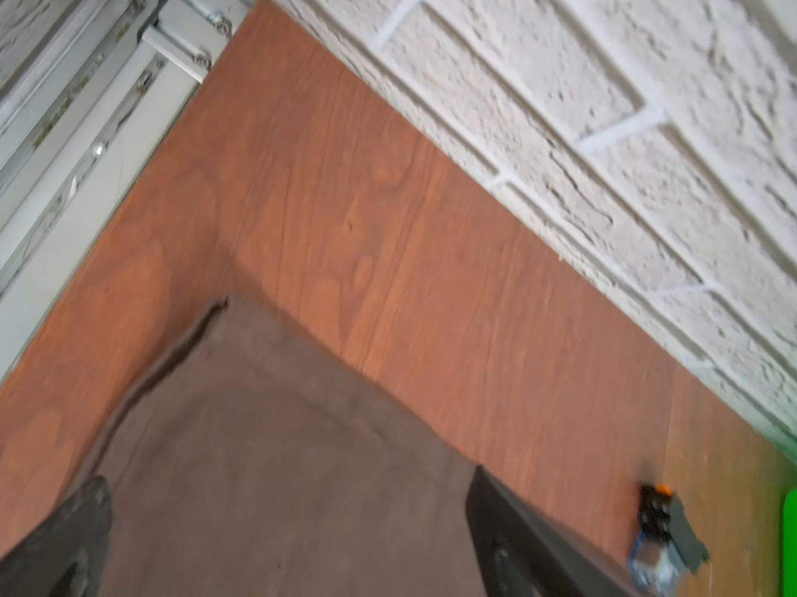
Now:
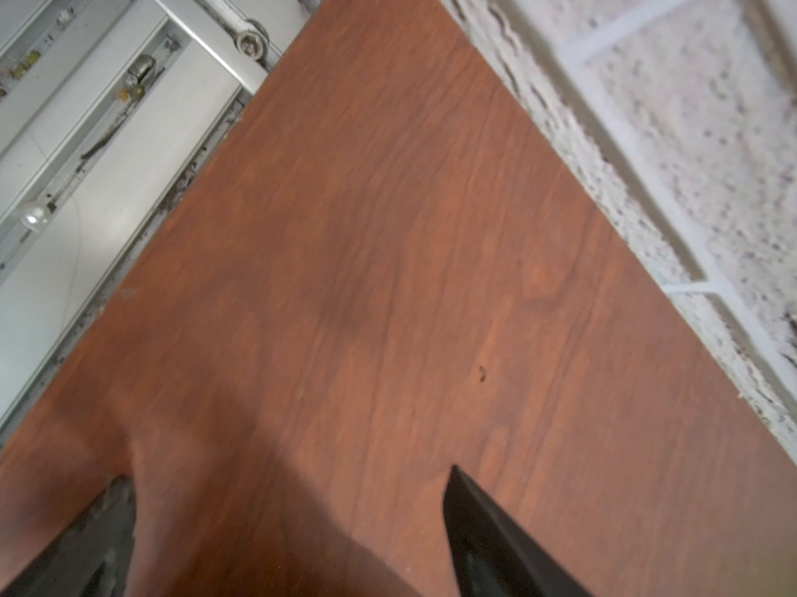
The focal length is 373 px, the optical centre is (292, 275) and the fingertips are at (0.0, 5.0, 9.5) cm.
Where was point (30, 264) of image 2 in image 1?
[97, 173]
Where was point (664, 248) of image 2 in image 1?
[470, 156]
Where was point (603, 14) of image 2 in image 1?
[378, 23]
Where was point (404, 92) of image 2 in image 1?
[285, 74]
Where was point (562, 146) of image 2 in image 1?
[392, 101]
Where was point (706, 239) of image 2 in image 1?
[484, 143]
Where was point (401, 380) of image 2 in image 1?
[298, 225]
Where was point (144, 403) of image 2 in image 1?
[160, 223]
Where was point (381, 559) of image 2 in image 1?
[295, 319]
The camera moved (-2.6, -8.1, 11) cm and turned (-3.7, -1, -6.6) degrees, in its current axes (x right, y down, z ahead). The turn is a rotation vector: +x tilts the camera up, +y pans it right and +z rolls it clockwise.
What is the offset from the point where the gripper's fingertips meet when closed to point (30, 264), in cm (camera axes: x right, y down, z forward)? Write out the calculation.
Same point in image 1: (97, 173)
Lens distortion: small, but non-square pixels can throw off triangulation
Depth ≈ 11.0 cm
Right of the camera = (x - centre x) * depth / focal length = (30 - 292) * 11.0 / 373 = -7.7 cm
Down from the camera = (y - centre y) * depth / focal length = (264 - 275) * 11.0 / 373 = -0.3 cm
Offset = (right, down, depth) - fingertips = (-7.7, -0.3, 11.0) - (0.0, 5.0, 9.5) = (-7.7, -5.3, 1.5) cm
Between the fingers? no
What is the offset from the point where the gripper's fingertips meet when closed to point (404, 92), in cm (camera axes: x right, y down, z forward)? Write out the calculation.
Same point in image 1: (285, 74)
Lens distortion: small
With the camera's turn undone = (285, 74) rotated by (3.7, 1, 6.6) degrees = (317, 43)
Shift in x = 317 - 404 = -87 px
Pixels from centre = 317 - 292 = 25 px
Depth = (focal length * move right - pixels from centre * move ahead) / shift = (373 * (-2.6) - 25 * 11) / (-87) = (-969.8 - 275) / (-87) = -1244.8 / (-87) = 14.3 cm
Right of the camera ≈ 4.3 cm
Down from the camera ≈ -6.6 cm
Offset = (right, down, depth) - fingertips = (4.3, -6.6, 14.3) - (0.0, 5.0, 9.5) = (4.3, -11.6, 4.8) cm
Between the fingers? no
